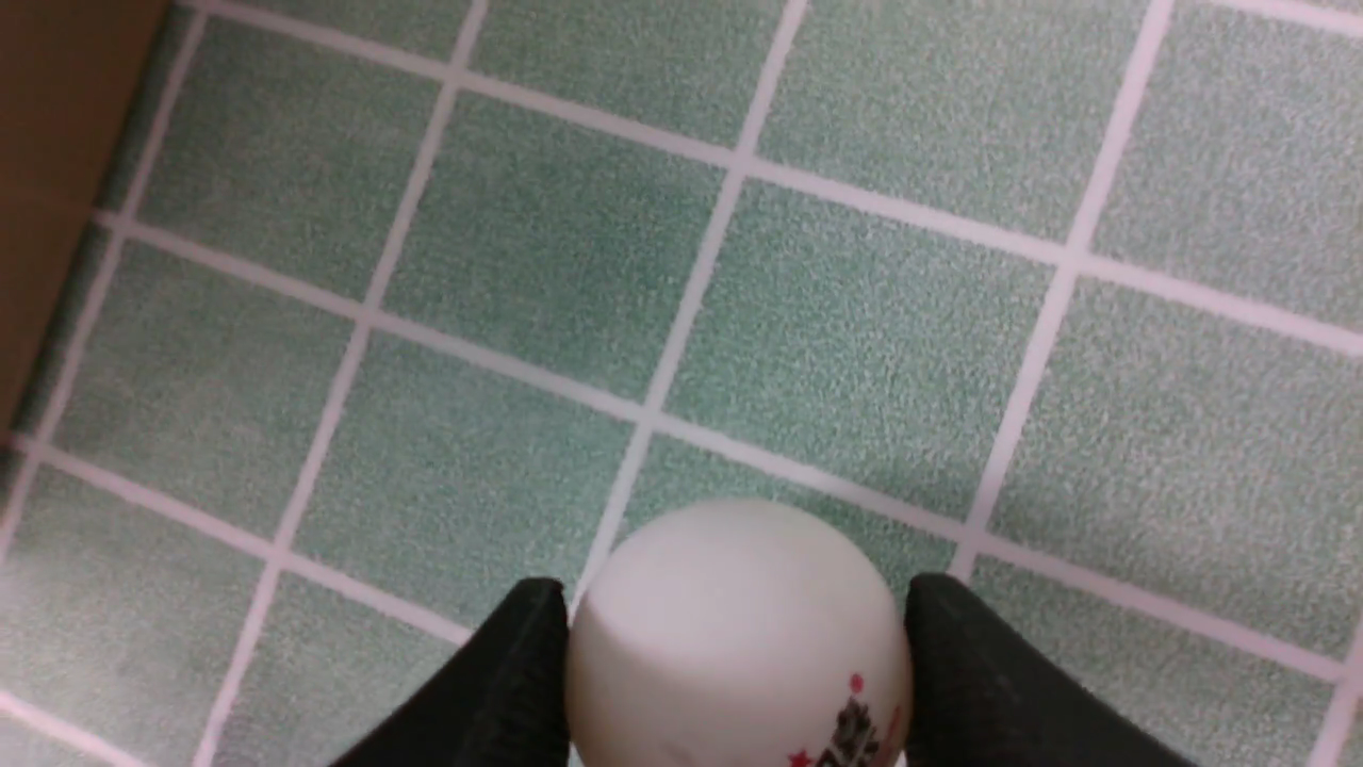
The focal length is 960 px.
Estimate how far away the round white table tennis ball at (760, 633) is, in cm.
10.1
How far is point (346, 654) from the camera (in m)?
0.14
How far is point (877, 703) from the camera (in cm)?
9.5
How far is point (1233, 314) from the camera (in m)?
0.12
